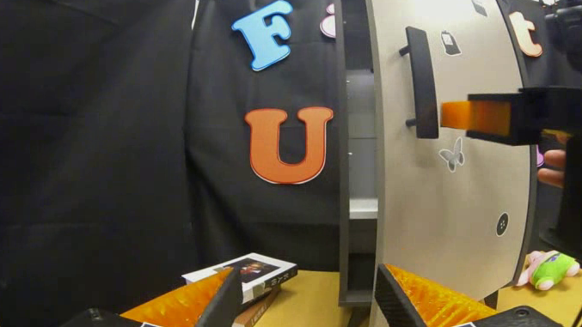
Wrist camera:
### So how far away from us is the point at x=154, y=32 in this picture in m? Round it.
0.84 m

### Quick one: depth of the dark grey cabinet at x=354, y=121 in m? Round it.
0.44 m

